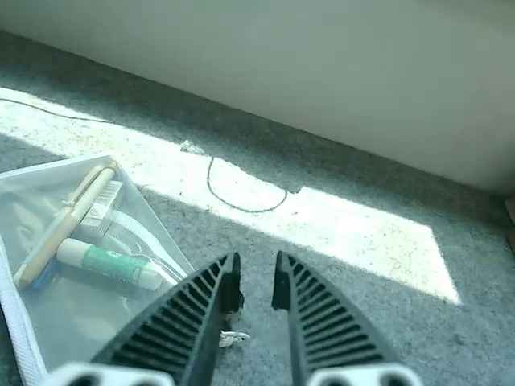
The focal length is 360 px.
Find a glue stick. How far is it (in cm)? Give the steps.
Pixel: (74, 252)
Edges: (59, 247), (163, 279)
Size in the image = sqrt((163 - 59)^2 + (279 - 247)^2) = 109 px
Real size: about 9.1 cm
Depth = focal length * real size / size in the image = 360 * 9.1 / 109 = 30.1 cm
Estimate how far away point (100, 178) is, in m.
0.370
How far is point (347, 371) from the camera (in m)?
0.075
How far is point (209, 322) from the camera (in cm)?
9.7
